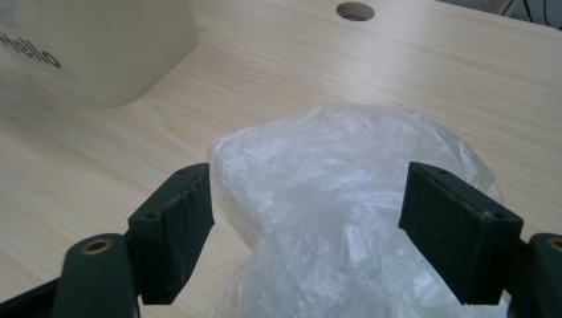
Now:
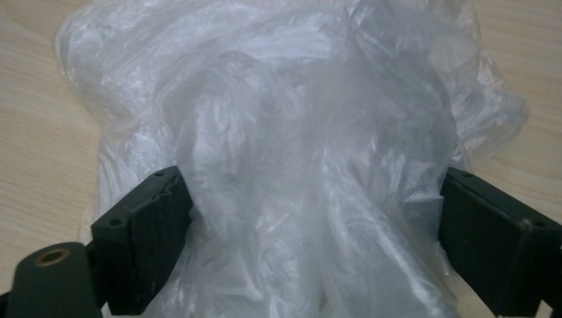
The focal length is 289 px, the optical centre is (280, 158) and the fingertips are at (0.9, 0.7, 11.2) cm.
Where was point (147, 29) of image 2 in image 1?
[280, 165]
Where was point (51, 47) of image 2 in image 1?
[205, 159]
